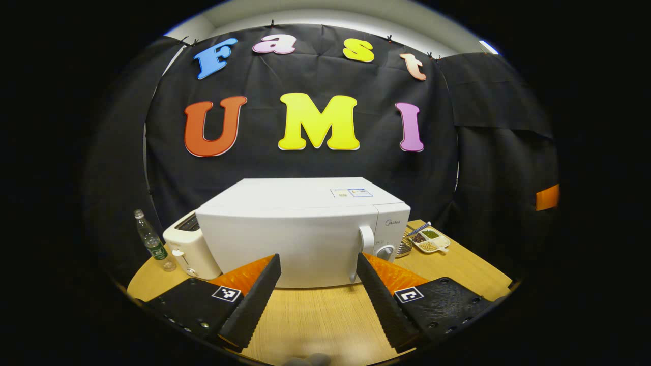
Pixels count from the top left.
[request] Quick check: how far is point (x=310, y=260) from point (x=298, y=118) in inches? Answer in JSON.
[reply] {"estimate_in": 22.6}
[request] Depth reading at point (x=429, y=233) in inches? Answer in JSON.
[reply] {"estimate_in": 20.2}
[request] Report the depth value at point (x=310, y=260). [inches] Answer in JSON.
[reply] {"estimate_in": 10.7}
